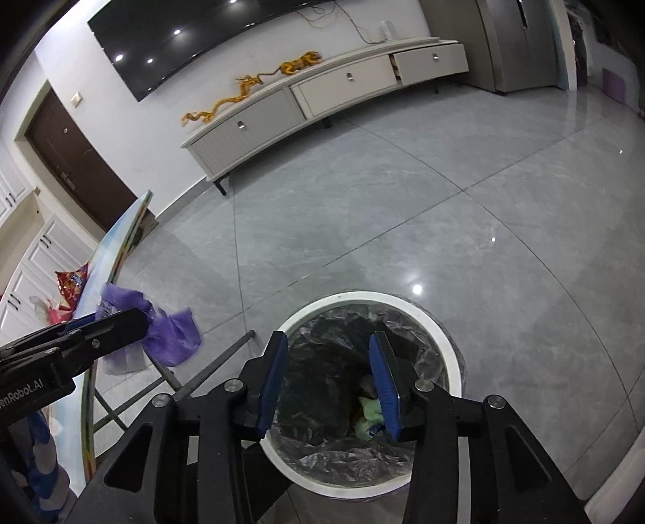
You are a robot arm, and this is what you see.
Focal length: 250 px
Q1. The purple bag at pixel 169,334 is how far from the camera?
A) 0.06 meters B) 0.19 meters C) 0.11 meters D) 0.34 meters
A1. C) 0.11 meters

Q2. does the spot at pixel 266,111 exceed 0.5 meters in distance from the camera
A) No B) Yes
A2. B) Yes

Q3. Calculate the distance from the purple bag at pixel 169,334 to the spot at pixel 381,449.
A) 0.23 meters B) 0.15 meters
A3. A) 0.23 meters

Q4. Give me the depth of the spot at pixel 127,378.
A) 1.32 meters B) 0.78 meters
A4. B) 0.78 meters

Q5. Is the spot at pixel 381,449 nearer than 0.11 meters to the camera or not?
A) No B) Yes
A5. A) No

